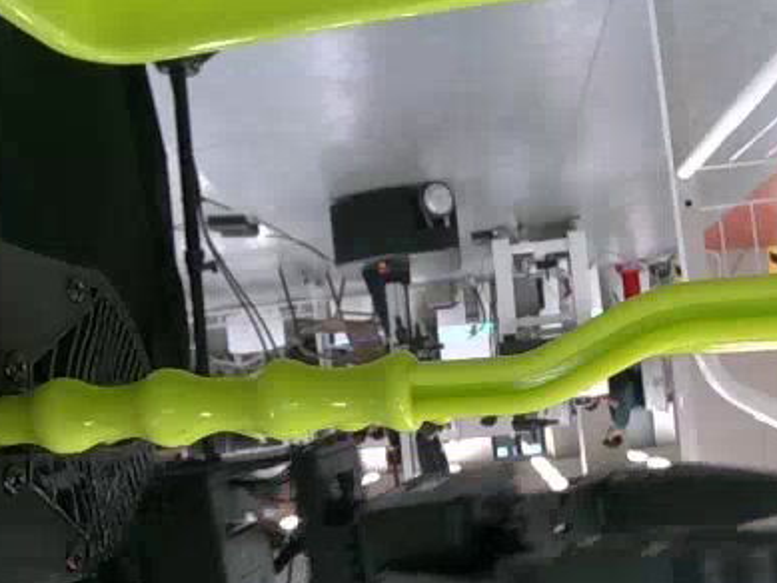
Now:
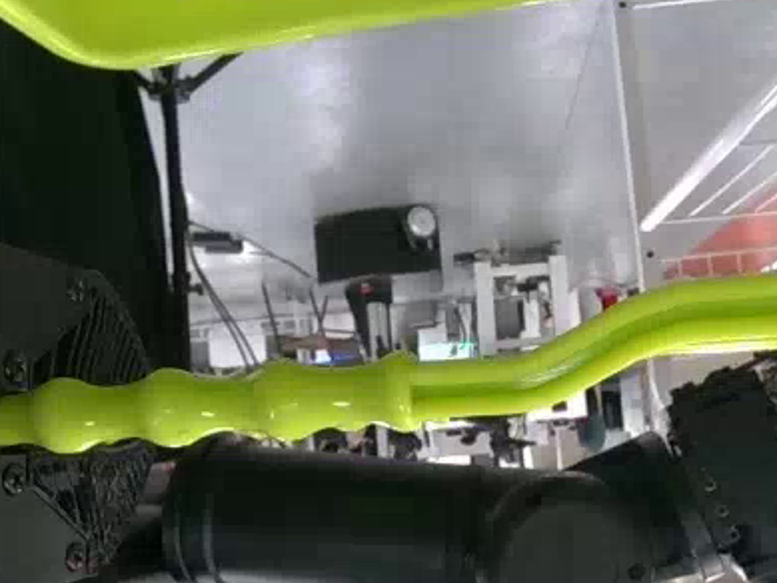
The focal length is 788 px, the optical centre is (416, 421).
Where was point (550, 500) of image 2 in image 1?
moved
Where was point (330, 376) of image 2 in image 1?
moved
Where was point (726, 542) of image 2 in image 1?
moved
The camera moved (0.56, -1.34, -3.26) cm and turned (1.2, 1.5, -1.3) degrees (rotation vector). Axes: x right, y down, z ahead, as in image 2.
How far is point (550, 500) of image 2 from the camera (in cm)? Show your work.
Same point in image 1: it moved, so can't triangulate
Estimated depth: about 33.0 cm
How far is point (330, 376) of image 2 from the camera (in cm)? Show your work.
Same point in image 1: it moved, so can't triangulate
Estimated depth: about 14.7 cm
